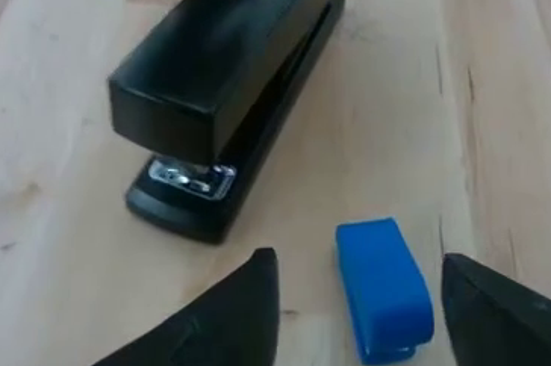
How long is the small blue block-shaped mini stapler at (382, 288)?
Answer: It's 4 centimeters long.
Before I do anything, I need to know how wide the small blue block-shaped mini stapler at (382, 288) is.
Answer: I'd say 2 centimeters.
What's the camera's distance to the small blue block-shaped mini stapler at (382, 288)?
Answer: Looks like 13 centimeters.
